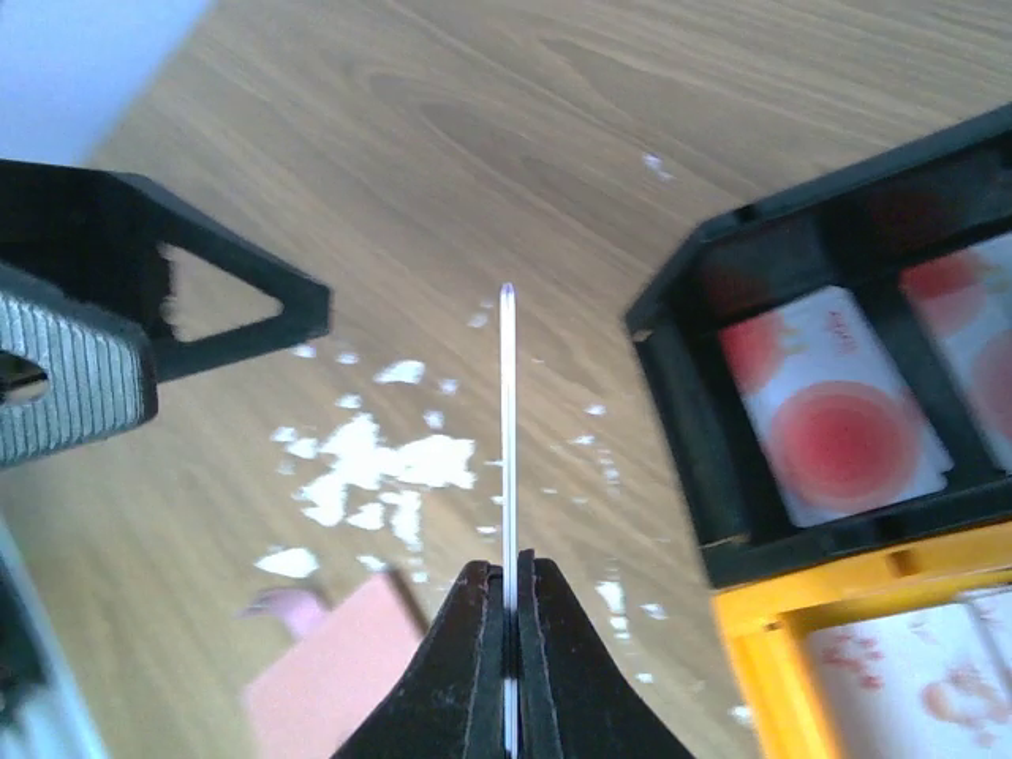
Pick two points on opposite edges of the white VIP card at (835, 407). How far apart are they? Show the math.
True size ≈ 5.9 cm
Opposite edges: (760, 438), (902, 381)
Size in the image = √((902 − 760)² + (438 − 381)²) = 153 px
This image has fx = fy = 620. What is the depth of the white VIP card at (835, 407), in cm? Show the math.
Distance from the camera = focal length × true size ÷ size in the image = 620 × 5.9 ÷ 153 = 23.9 cm
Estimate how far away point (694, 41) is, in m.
0.340
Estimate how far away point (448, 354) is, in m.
0.337
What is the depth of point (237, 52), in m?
0.501
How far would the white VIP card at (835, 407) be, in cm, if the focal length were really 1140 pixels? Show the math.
Distance from the camera = focal length × true size ÷ size in the image = 1140 × 5.9 ÷ 153 = 44.0 cm
